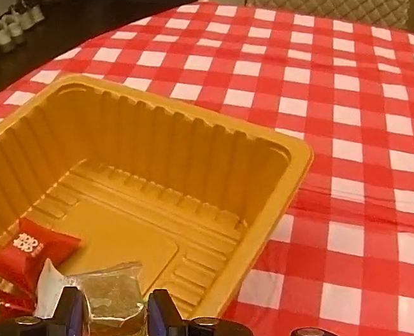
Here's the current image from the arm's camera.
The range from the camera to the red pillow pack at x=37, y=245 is 29.5 centimetres.
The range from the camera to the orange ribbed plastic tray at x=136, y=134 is 36.8 centimetres.
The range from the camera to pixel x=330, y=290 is 30.6 centimetres.
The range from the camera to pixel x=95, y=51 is 55.8 centimetres.
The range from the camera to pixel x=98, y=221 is 34.8 centimetres.
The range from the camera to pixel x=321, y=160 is 40.7 centimetres.
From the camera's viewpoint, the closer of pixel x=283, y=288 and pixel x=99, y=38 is pixel x=283, y=288.
